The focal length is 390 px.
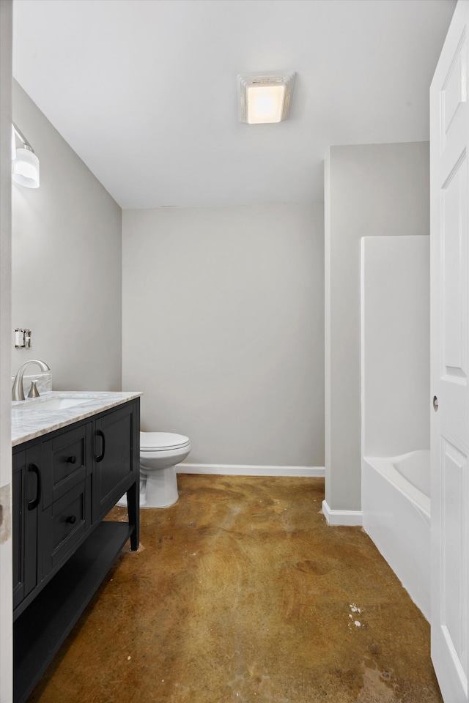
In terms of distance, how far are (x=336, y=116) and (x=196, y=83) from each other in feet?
2.58

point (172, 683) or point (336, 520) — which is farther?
point (336, 520)

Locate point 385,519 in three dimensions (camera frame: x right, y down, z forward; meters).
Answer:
(0.79, 0.88, 2.02)

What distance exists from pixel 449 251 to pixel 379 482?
1404 mm

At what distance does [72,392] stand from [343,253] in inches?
70.0

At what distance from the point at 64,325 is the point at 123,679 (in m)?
1.76

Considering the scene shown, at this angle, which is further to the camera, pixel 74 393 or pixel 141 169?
pixel 141 169

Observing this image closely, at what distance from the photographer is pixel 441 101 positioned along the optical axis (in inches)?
47.6

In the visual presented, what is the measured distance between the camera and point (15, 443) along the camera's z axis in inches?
38.5

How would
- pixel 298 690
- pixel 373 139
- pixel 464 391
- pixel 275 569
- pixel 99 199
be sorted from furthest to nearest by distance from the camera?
1. pixel 99 199
2. pixel 373 139
3. pixel 275 569
4. pixel 298 690
5. pixel 464 391

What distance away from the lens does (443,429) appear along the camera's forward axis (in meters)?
1.18

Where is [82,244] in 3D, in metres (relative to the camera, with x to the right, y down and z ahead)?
(-1.01, -0.71, 2.57)

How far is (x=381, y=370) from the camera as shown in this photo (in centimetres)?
235

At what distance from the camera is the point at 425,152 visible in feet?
7.66

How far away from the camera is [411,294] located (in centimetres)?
234

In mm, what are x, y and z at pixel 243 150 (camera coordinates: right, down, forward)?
(58, -1278, 2453)

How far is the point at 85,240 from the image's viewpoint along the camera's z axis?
262 centimetres

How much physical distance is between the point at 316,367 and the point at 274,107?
77.8 inches

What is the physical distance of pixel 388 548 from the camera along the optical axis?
1972 mm

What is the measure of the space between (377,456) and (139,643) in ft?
5.23

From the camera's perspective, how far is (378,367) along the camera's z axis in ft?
7.72

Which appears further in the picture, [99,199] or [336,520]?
[99,199]

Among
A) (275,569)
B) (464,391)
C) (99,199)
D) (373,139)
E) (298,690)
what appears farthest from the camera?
(99,199)
